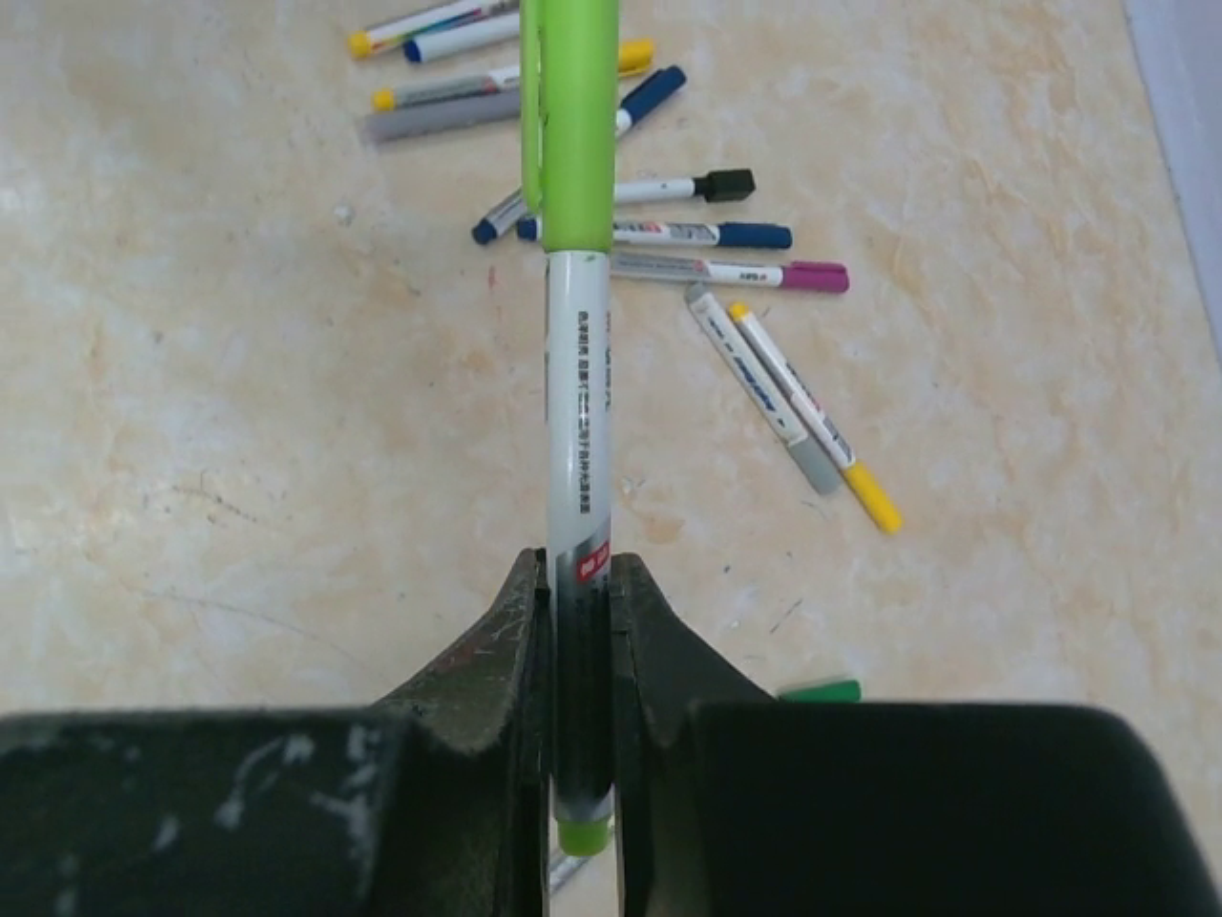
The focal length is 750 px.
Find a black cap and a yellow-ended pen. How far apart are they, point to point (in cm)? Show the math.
Black cap: at (722, 186), depth ≈ 36.9 cm
Yellow-ended pen: at (860, 478), depth ≈ 37.8 cm
Difference in the image plane ≈ 16.1 cm
Depth difference = 37.8 - 36.9 = 0.9 cm
Total distance = √(difference in the image plane² + depth difference²) = √(16.1² + 0.9²) = 16.1 cm
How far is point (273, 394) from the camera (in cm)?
30.1
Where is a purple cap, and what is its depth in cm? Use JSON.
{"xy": [799, 276], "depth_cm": 38.1}
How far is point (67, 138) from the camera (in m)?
0.29
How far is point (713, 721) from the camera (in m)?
0.04
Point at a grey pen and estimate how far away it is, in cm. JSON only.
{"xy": [482, 109], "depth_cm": 33.6}
